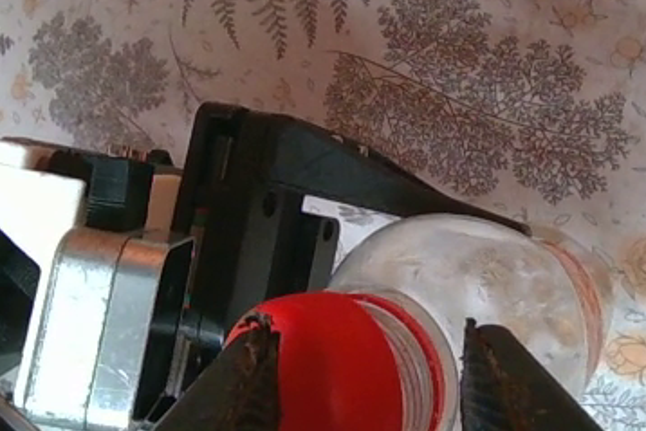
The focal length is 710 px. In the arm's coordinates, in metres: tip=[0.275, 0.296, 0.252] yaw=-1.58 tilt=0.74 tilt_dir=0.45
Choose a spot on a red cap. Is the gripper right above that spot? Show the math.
Red cap: at (331, 401)
Spot straight below the gripper: (386, 357)
Offset right in the picture ≈ -0.006 m
Offset up in the picture ≈ -0.005 m
Picture right, in the arm's axes = (cos(yaw), sin(yaw)) = (cos(-1.58), sin(-1.58)) = (-0.009, -1.000)
Picture up, in the arm's axes = (-sin(yaw), cos(yaw)) = (1.000, -0.009)
Move = offset right × picture right + offset up × picture up = -0.006 × (-0.009, -1.000) + (-0.005) × (1.000, -0.009) = (-0.005, 0.006) m
Goal = tip + move = (0.275, 0.296) + (-0.005, 0.006) = (0.270, 0.302) m
Distance to move = √((-0.005)² + 0.006²) = 0.008 m
Lined up (within 0.02 m)? 0.008 < 0.02, so yes
